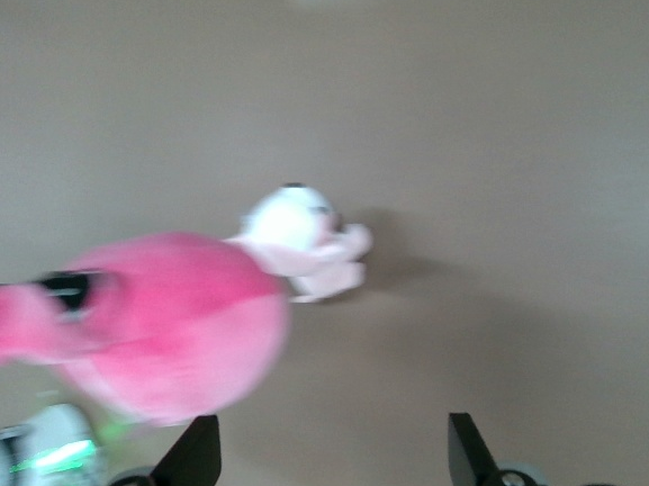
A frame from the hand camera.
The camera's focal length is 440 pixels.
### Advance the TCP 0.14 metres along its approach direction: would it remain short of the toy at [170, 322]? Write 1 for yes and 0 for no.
0

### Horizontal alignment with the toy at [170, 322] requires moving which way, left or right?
left

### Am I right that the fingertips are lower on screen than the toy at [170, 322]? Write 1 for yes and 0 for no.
1

